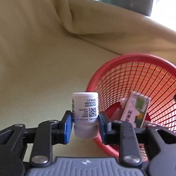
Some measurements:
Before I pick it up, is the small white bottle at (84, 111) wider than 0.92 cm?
yes
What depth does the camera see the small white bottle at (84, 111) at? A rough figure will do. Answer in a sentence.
From where the picture was taken, the small white bottle at (84, 111) is about 13 cm away.
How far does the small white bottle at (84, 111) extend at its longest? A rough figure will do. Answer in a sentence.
The real-world length of the small white bottle at (84, 111) comes to approximately 4 cm.
